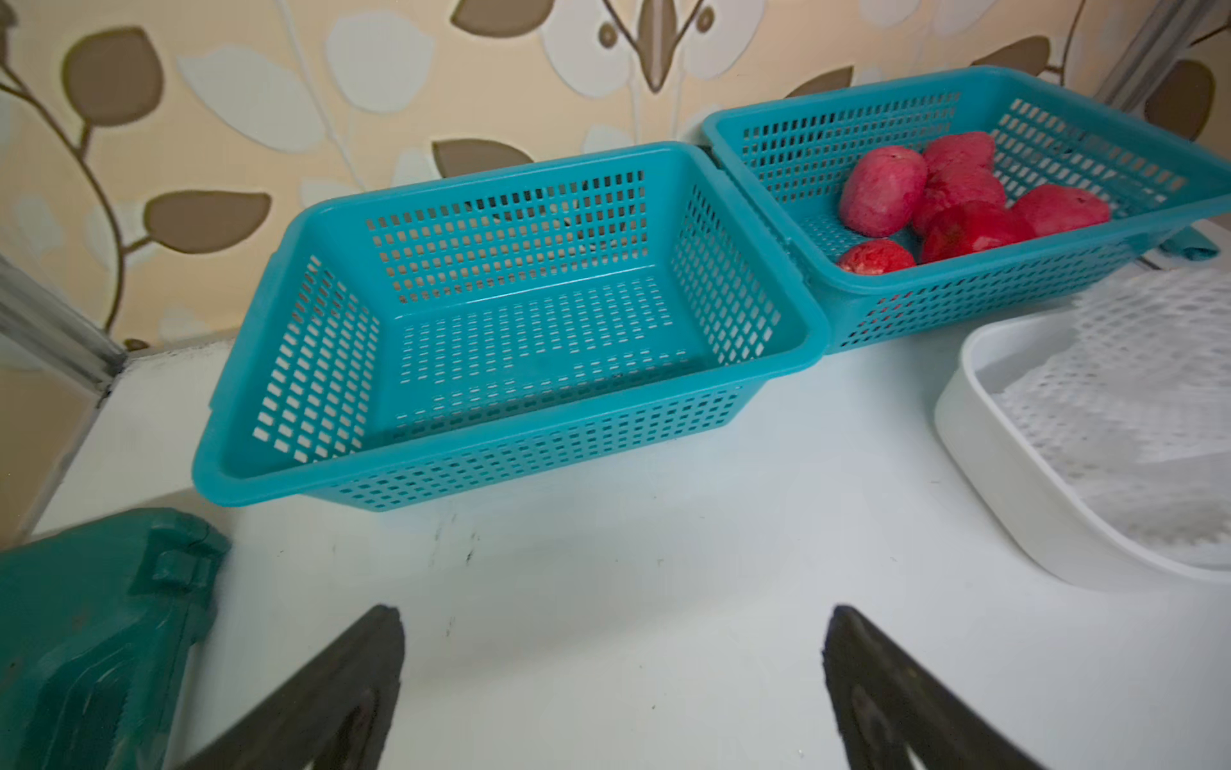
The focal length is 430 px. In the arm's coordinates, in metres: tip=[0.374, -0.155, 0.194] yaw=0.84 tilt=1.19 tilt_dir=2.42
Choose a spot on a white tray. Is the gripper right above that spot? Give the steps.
White tray: at (1058, 530)
Where the gripper would land: (620, 720)
Gap right in the image ≈ 0.245 m
Gap up in the image ≈ 0.073 m
Image right, in the arm's axes = (cos(yaw), sin(yaw)) = (cos(0.84), sin(0.84)) = (0.667, 0.745)
Image up, in the arm's axes = (-sin(yaw), cos(yaw)) = (-0.745, 0.667)
Move = gap right · image right + gap up · image up = 0.245 · (0.667, 0.745) + 0.073 · (-0.745, 0.667) = (0.109, 0.231) m
New position = tip + move = (0.374, -0.155) + (0.109, 0.231) = (0.483, 0.076) m
Length of the move = √(0.109² + 0.231²) = 0.255 m
Lined up (within 0.02 m)? 0.255 ≥ 0.02, so no
